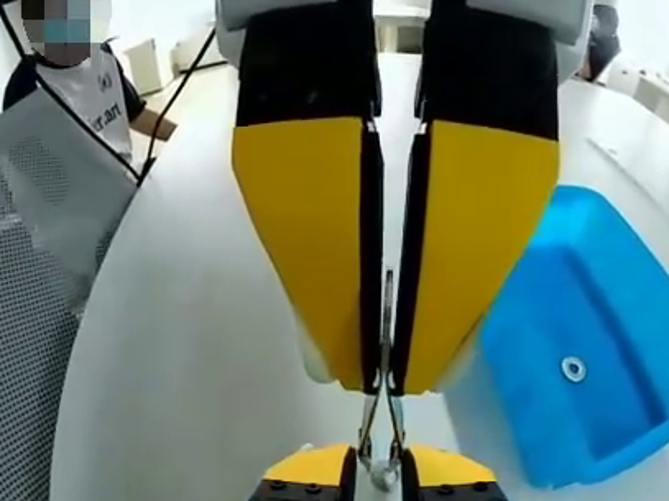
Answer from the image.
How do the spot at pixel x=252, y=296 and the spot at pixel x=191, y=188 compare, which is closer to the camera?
spot at pixel x=252, y=296
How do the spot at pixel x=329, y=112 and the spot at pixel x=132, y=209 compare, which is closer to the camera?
spot at pixel x=329, y=112
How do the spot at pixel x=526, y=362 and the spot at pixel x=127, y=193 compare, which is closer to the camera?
spot at pixel x=526, y=362
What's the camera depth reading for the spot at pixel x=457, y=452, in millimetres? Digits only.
130
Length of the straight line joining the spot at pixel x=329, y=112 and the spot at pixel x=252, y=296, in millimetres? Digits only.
168
